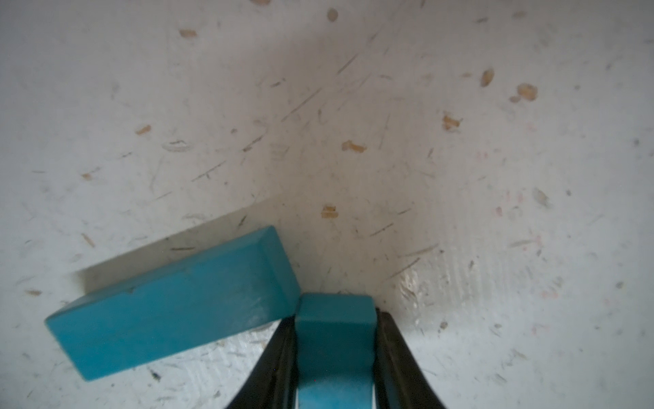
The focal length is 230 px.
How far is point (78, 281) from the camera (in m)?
0.091
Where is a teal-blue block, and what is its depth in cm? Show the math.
Position in the image: (230, 288)
Edge pixels: (65, 351), (291, 266)
Span in pixels = √((291 - 65)² + (351 - 266)²) = 241 px
Actual span ≈ 8.7 cm
Depth = focal length · actual span / span in pixels = 230 · 8.7 / 241 = 8.3 cm
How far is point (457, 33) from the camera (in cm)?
7.2
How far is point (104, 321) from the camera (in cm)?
8.0
